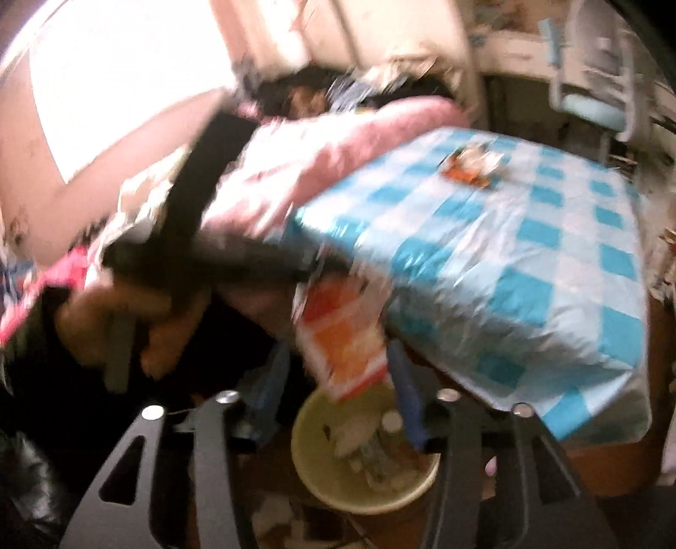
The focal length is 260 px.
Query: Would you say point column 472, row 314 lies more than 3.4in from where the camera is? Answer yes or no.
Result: yes
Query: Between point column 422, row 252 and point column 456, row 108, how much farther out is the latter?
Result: 14.8in
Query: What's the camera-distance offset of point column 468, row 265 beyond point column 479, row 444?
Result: 6.9in
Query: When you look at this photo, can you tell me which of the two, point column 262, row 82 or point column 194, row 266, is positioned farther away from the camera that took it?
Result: point column 262, row 82
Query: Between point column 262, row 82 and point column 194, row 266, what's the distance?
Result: 71.7in
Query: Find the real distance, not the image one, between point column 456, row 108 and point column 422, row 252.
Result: 28.2in
